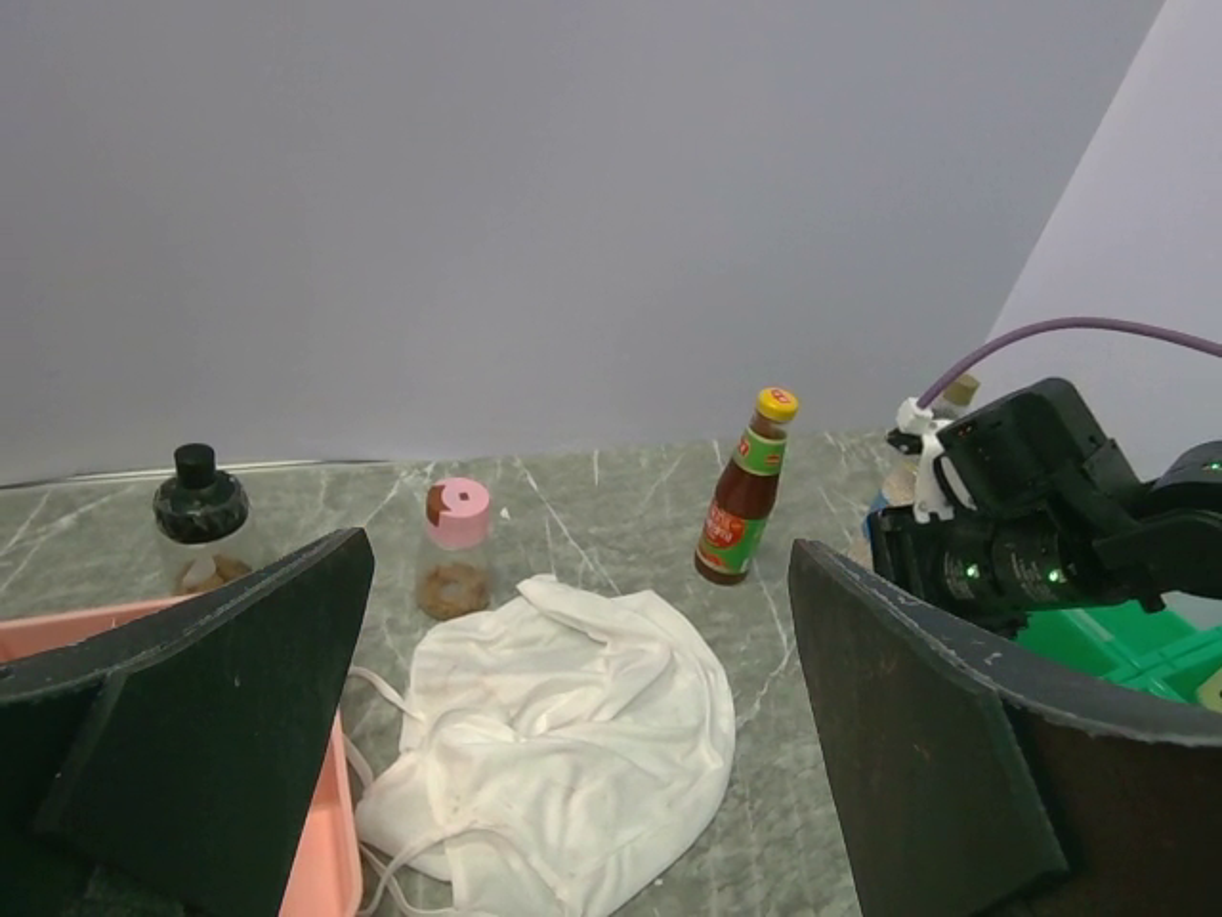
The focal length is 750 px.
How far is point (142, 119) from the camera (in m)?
0.521
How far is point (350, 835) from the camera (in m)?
0.377
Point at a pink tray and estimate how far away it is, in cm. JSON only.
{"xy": [325, 883], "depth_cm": 43.0}
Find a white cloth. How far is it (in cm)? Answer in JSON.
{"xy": [566, 744], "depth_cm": 49.8}
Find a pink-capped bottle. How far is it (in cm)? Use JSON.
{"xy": [455, 558], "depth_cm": 57.2}
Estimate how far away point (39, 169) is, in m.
0.521
